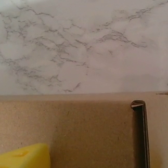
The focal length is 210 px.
Prompt: The paper box at pixel (65,142): lateral and vertical shift needed to align the TCP, in inches? No need to be exact. Answer in a sentence.
Response: Correction is 1 inch to the left and 0 inches up.

Prompt: From where this photo was taken, how far away is the paper box at pixel (65,142), in inches? No need to be exact. Answer in a sentence.
Response: I'd say 4 inches.

